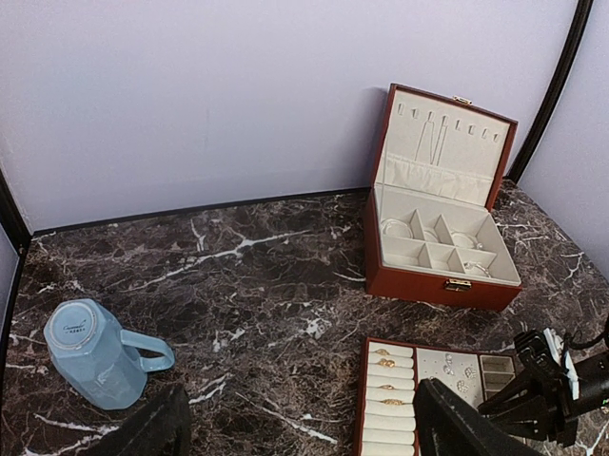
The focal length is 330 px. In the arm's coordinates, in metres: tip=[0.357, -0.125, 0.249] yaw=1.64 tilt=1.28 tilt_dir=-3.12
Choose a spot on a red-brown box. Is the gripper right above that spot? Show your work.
Red-brown box: pixel (433, 280)
Where the gripper would land: below the image
Error right in the image ≈ 0.200 m
Error up in the image ≈ 0.220 m
Image right, in the arm's axes = (cos(yaw), sin(yaw)) = (cos(1.64), sin(1.64)) = (-0.069, 0.998)
Image up, in the arm's axes = (-sin(yaw), cos(yaw)) = (-0.998, -0.069)
Move = error right · image right + error up · image up = 0.200 · (-0.069, 0.998) + 0.220 · (-0.998, -0.069) = (-0.233, 0.184) m
Goal = tip + move = (0.357, -0.125) + (-0.233, 0.184) = (0.124, 0.059) m
Distance to move = √((-0.233)² + 0.184²) = 0.297 m
Lined up (within 0.02 m)? 0.297 ≥ 0.02, so no
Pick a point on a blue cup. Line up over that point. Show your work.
Blue cup: pixel (90, 352)
Where the gripper would land: below the image
Error right in the image ≈ -0.151 m
Error up in the image ≈ 0.062 m
Image right, in the arm's axes = (cos(yaw), sin(yaw)) = (cos(1.64), sin(1.64)) = (-0.069, 0.998)
Image up, in the arm's axes = (-sin(yaw), cos(yaw)) = (-0.998, -0.069)
Move = error right · image right + error up · image up = -0.151 · (-0.069, 0.998) + 0.062 · (-0.998, -0.069) = (-0.051, -0.155) m
Goal = tip + move = (0.357, -0.125) + (-0.051, -0.155) = (0.306, -0.280) m
Distance to move = √((-0.051)² + (-0.155)²) = 0.163 m
Lined up already (within 0.02 m)? 0.163 ≥ 0.02, so no
